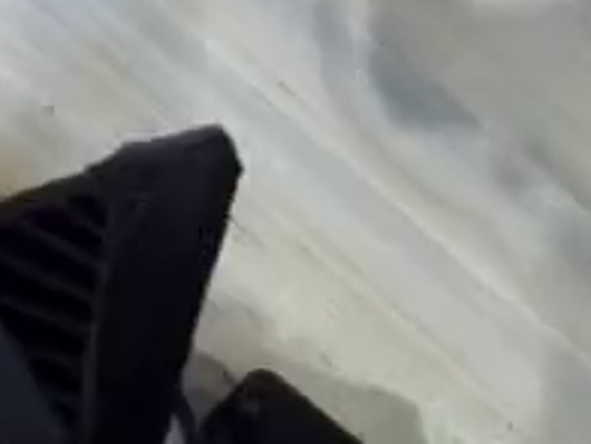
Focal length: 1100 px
Pixel (381, 167) appears at a camera distance of 47.1cm.
Pixel (414, 58) lies at roughly 45.0cm from the camera.
Looking through the camera, pixel (486, 215) is about 47.0cm away.
Seen from the camera, pixel (414, 52) lies at a depth of 44.9cm.
